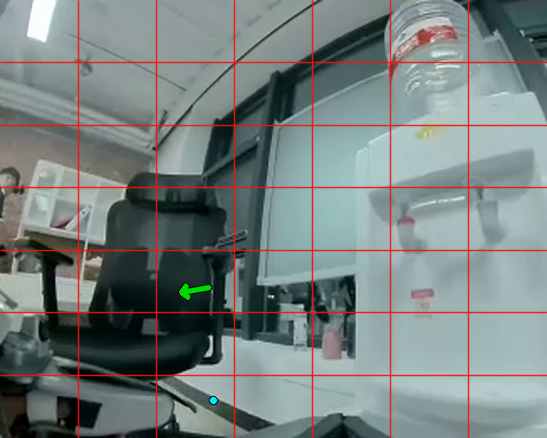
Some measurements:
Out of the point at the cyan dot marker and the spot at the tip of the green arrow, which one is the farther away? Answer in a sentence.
That's the point at the cyan dot marker.
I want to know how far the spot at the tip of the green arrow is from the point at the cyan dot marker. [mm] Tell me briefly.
Close to 671 millimeters.
